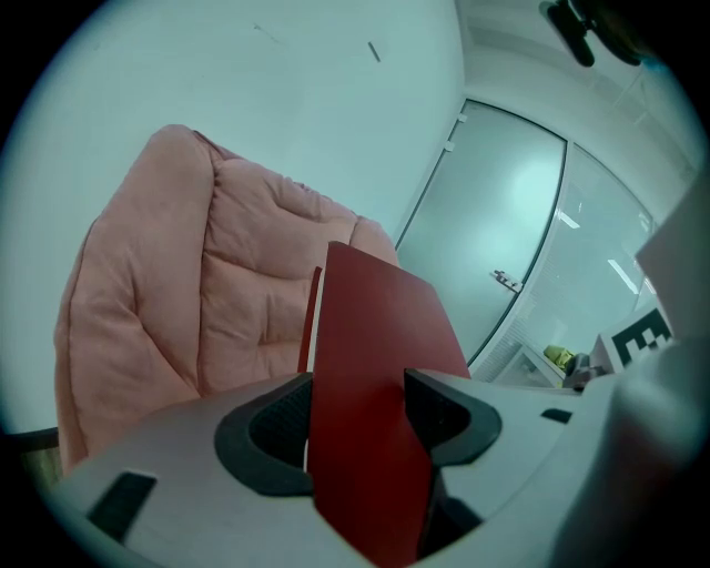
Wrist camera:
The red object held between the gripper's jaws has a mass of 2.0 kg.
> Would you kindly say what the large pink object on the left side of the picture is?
A padded, cushioned chair
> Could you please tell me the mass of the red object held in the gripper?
The red object has a mass of 2.0 kg.
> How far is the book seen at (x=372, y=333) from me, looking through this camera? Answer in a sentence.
From where the picture was taken, the book seen at (x=372, y=333) is about 109 millimetres away.
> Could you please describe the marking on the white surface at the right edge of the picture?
It has a black-and-white square pattern that looks like a fiducial marker.
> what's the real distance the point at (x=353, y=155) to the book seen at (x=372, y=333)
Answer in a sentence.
The point at (x=353, y=155) and the book seen at (x=372, y=333) sit about 615 millimetres from each other.
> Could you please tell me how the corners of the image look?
The corners are dark, with the round edge of a wide-angle lens view showing.
